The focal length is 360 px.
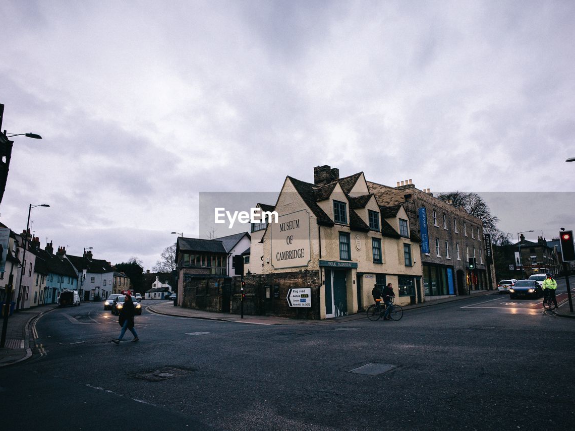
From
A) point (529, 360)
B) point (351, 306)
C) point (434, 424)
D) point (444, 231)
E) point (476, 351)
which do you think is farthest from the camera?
point (444, 231)

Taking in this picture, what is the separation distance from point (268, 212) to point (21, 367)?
23.4 meters

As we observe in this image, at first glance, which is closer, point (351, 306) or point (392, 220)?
point (351, 306)

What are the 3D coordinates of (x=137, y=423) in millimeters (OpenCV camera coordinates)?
(-1932, 2695, 4703)

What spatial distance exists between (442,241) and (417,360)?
3204 centimetres

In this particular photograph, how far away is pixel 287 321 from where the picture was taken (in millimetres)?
20203

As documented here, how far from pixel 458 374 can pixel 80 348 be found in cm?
1137

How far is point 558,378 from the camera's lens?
576 cm

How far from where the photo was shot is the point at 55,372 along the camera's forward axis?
8.27m

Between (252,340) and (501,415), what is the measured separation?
29.1ft

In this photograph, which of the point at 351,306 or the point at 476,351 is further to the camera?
the point at 351,306

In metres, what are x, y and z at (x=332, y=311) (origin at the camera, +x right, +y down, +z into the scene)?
(2.81, 5.95, 22.18)

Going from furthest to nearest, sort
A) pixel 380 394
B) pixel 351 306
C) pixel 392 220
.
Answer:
pixel 392 220 → pixel 351 306 → pixel 380 394

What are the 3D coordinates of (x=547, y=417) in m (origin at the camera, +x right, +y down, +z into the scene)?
(3.12, 2.43, 4.23)

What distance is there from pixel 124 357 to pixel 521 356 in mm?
9597

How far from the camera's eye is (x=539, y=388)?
5.29 meters

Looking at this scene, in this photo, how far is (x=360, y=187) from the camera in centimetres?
2845

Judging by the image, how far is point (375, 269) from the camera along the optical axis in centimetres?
2583

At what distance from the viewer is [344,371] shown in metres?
7.08

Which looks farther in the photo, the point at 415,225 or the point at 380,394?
the point at 415,225

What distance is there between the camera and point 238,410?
5063 mm

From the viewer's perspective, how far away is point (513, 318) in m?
14.7

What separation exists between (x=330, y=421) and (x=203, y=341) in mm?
8634
